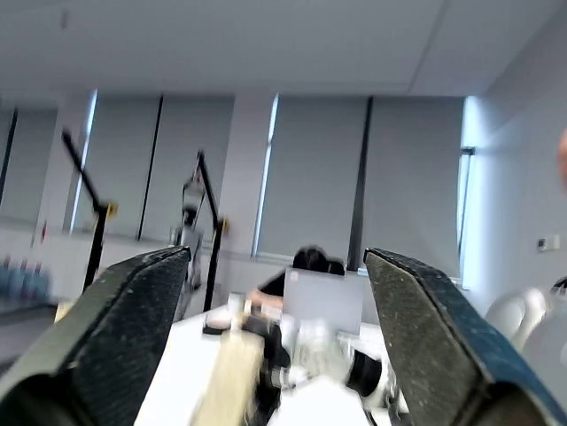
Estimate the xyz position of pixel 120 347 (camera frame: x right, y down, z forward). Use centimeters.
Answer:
(-3.6, 2.6, 6.0)

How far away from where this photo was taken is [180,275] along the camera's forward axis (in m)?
0.092

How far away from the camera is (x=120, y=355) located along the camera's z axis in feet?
0.198

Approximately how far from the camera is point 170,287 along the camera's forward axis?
0.084 meters

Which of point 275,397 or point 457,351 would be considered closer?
point 457,351

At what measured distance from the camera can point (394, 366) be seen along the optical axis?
79mm

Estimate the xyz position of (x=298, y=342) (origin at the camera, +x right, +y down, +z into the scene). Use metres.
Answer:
(0.019, 0.149, 0.364)

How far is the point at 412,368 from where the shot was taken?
0.225 feet

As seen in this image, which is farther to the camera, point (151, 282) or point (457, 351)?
point (151, 282)

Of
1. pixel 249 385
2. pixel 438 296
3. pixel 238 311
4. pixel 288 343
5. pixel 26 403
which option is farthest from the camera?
pixel 238 311

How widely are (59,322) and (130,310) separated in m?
0.013

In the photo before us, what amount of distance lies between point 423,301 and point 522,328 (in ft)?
0.763

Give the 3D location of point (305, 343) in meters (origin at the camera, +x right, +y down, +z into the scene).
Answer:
(0.029, 0.153, 0.368)

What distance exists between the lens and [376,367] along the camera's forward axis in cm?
37.0

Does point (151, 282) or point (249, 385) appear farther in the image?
point (249, 385)

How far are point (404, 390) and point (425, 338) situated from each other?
2.1 centimetres

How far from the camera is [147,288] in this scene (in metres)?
0.071

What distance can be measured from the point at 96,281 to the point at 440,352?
81 mm

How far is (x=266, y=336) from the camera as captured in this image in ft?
0.899

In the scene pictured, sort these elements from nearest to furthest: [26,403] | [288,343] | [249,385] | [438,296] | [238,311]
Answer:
[26,403] → [438,296] → [249,385] → [288,343] → [238,311]

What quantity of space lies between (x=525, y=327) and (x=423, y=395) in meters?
0.229

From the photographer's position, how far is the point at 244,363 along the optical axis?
0.221 metres
